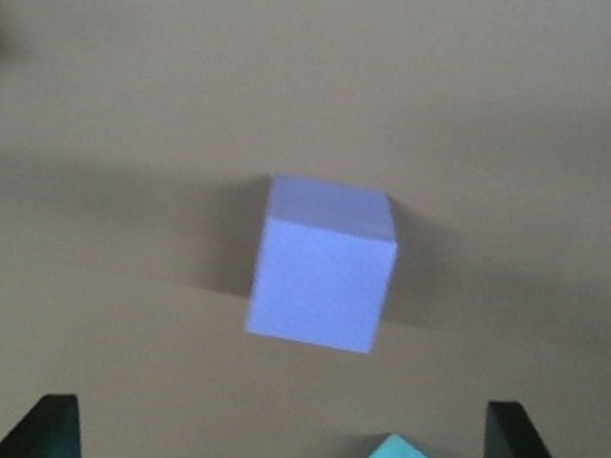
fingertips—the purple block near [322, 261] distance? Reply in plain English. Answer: The separation between the fingertips and the purple block near [322, 261] measures 0.146 metres.
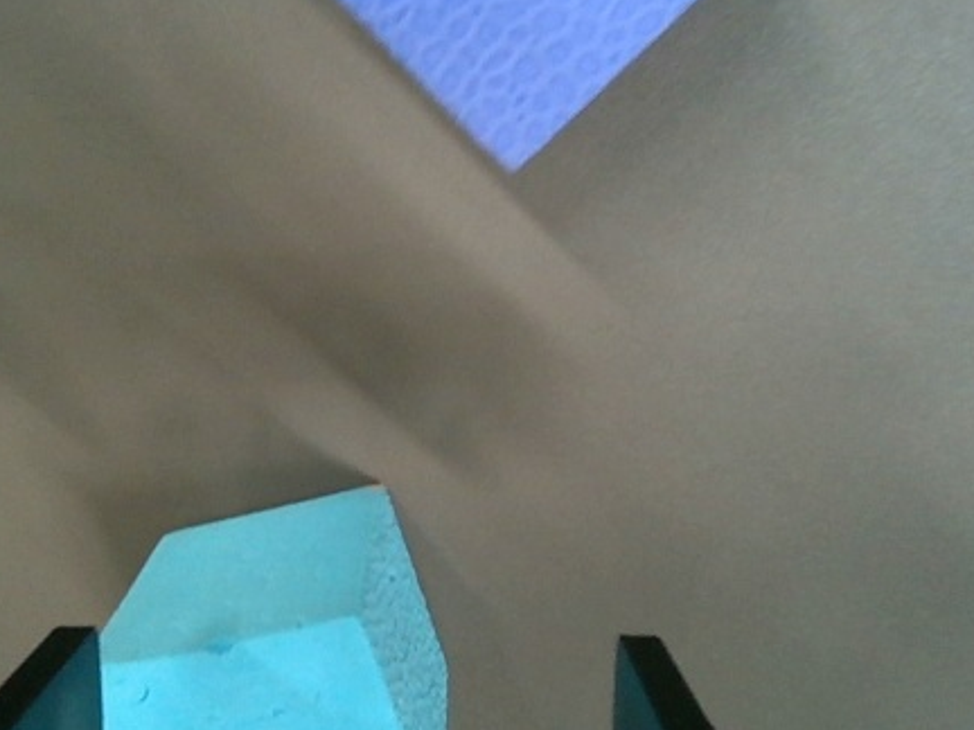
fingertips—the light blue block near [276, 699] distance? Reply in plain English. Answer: The separation between the fingertips and the light blue block near [276, 699] measures 0.018 metres.
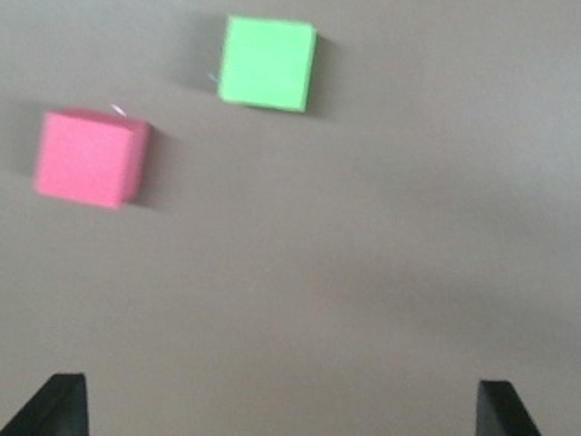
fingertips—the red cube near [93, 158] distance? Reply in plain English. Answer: The separation between the fingertips and the red cube near [93, 158] measures 0.354 metres.
